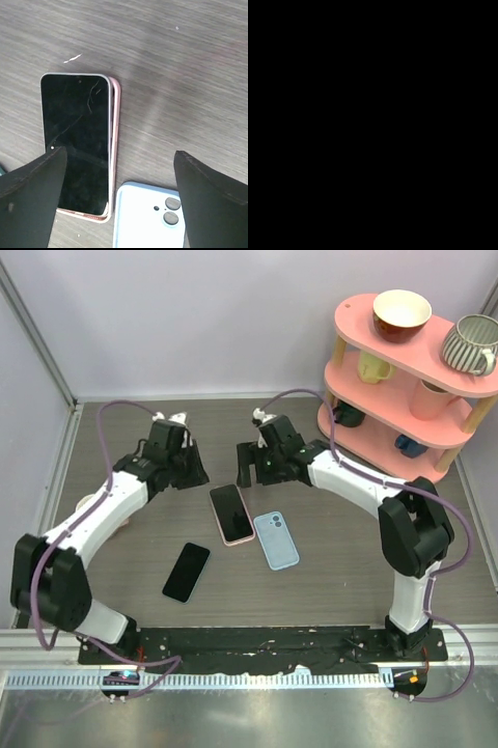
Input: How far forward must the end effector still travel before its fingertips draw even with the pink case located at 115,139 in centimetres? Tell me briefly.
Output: Approx. 6.3 centimeters.
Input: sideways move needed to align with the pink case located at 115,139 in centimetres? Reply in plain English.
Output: 0.6 centimeters to the left to line up with the pink case located at 115,139.
